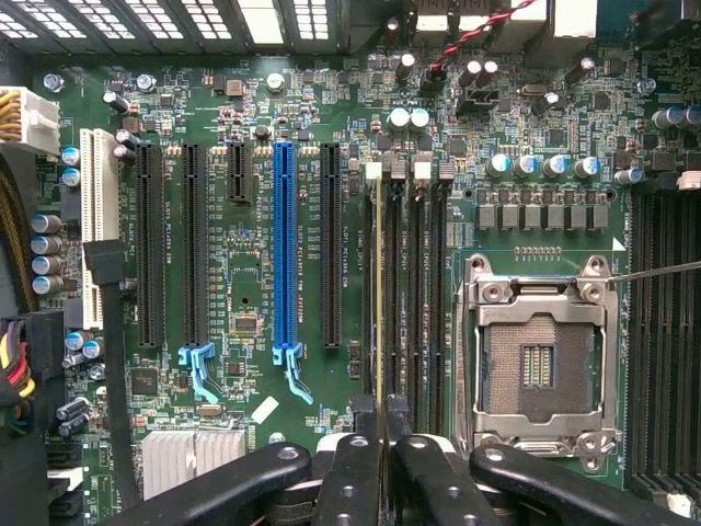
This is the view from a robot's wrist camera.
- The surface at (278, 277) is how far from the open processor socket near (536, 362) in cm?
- Around 12.4 centimeters.
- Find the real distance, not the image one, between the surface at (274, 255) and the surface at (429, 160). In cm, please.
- approx 8.2 centimeters
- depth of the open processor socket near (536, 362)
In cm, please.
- The camera is 19.9 centimeters from the open processor socket near (536, 362).
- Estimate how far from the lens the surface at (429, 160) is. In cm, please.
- Looks like 19.4 centimeters.
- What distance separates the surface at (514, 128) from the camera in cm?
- It's roughly 19.7 centimeters from the lens.
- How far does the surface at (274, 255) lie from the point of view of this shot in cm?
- Roughly 19.3 centimeters.
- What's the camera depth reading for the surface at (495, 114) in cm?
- Its depth is about 19.7 centimeters.
